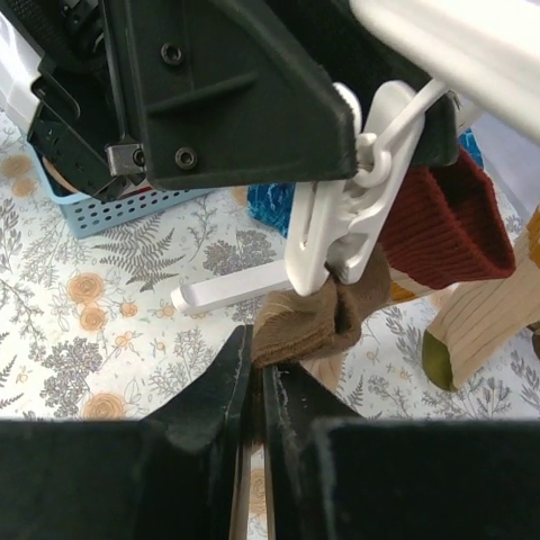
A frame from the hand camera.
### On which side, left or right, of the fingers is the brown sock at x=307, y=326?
Right.

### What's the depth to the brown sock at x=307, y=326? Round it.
About 5 inches.

